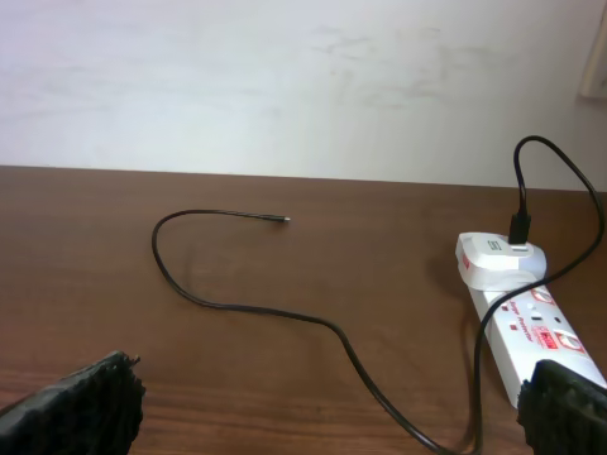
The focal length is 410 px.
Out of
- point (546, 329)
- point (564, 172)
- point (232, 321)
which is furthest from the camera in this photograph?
point (564, 172)

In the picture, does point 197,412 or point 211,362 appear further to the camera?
point 211,362

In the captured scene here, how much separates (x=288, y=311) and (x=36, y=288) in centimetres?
24.0

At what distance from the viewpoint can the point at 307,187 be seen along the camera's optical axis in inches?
23.85

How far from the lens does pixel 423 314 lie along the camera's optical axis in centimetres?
36.7

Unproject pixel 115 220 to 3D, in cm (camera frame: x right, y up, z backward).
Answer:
(-22.7, 0.8, -51.7)

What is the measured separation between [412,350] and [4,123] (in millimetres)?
662

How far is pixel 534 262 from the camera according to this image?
0.342 metres

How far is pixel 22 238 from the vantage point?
48.2 cm

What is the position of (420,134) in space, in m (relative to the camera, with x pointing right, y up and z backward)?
(0.170, 0.135, -0.582)

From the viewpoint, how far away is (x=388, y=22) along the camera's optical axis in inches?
20.24

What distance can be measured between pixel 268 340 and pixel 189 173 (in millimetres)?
381

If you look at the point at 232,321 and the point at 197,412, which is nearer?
the point at 197,412

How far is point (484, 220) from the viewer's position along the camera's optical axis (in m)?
0.519

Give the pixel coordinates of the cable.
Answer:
(312, 317)

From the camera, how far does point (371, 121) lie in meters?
0.581

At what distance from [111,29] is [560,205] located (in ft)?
2.170

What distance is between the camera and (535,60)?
517mm
